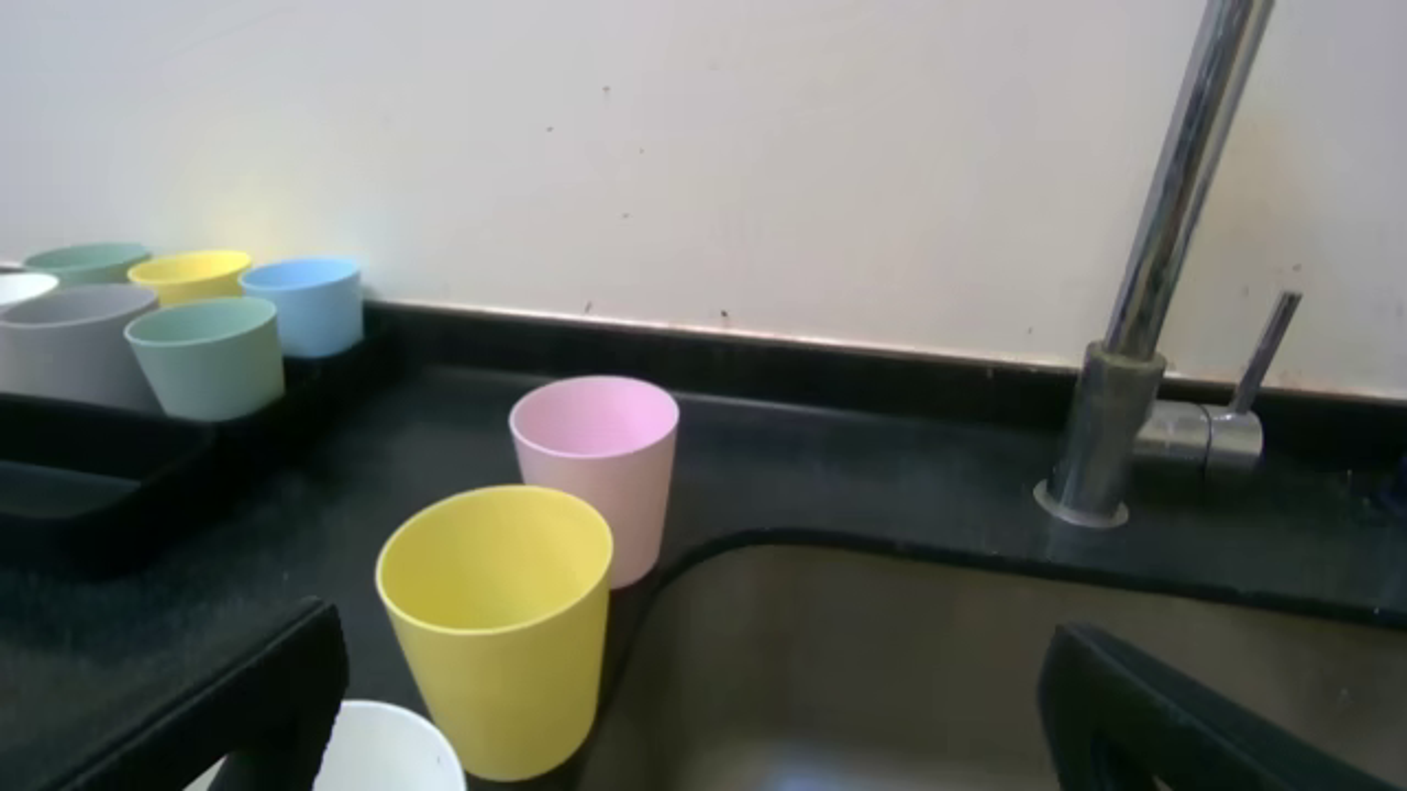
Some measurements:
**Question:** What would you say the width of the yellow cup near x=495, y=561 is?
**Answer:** 2.6 inches

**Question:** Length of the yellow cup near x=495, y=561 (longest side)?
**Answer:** 3.9 inches

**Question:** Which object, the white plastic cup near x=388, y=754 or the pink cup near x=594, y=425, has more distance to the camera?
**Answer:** the pink cup

